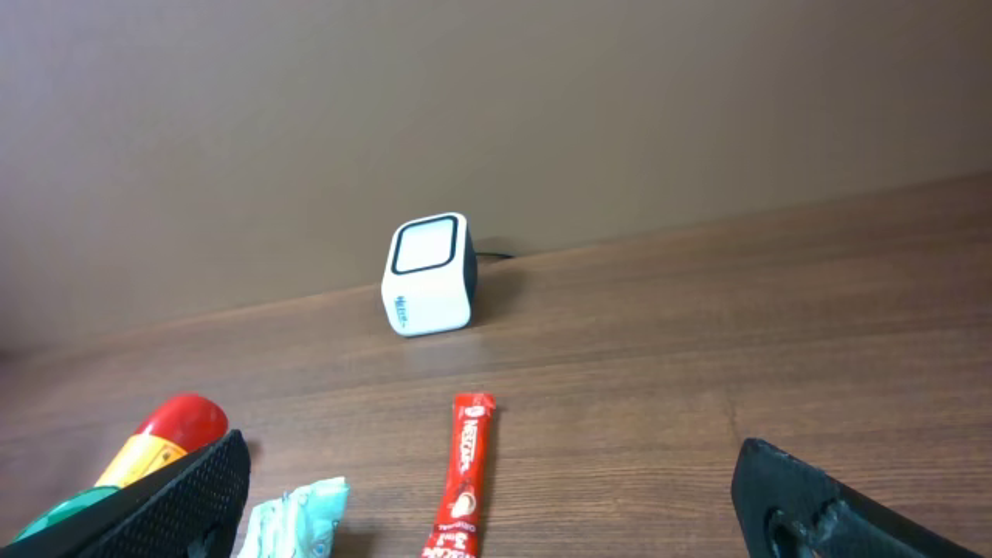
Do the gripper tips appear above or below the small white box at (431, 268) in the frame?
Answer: In the frame, the gripper tips are below the small white box at (431, 268).
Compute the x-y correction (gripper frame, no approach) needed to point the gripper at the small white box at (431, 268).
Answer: To line the gripper up with the small white box at (431, 268) in its own frame, it should move 6.3 centimetres to the left and 13.3 centimetres down.
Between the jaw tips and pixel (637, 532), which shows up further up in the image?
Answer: The jaw tips are further up in the image.
